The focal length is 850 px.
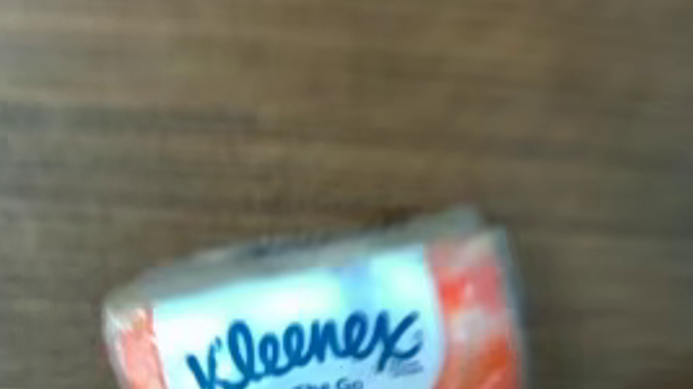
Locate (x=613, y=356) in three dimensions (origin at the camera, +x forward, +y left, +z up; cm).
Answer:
(14.3, -4.6, -2.8)

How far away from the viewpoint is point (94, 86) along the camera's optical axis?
5.17 inches

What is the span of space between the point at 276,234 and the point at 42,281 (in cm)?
3.8

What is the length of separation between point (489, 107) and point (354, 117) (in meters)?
0.02

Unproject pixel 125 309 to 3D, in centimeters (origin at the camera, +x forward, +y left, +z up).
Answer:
(11.1, 2.9, -1.5)

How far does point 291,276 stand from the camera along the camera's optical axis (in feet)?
0.36

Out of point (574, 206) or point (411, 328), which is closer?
point (411, 328)

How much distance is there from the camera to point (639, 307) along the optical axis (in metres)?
0.14

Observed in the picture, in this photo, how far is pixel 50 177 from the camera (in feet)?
0.43

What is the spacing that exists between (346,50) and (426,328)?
47 mm

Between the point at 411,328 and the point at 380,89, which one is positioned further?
the point at 380,89

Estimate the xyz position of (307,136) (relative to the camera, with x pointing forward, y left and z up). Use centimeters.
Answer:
(13.5, 0.6, 0.9)

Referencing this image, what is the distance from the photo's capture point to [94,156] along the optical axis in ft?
0.43

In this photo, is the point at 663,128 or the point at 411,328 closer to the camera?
the point at 411,328

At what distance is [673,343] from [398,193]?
55 mm

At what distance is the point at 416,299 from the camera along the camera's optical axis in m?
0.11

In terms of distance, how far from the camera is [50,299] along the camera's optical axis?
0.14m

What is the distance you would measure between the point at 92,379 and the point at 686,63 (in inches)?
4.33

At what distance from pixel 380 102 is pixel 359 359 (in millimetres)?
44

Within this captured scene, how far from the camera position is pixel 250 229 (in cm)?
13.6

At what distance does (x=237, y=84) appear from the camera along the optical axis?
0.13 m
